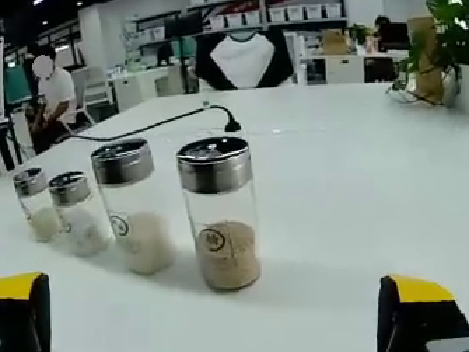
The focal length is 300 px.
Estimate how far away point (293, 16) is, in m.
4.51
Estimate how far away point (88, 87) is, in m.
3.49
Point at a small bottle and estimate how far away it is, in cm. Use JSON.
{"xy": [214, 164], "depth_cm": 19.6}
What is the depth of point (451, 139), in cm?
43.4
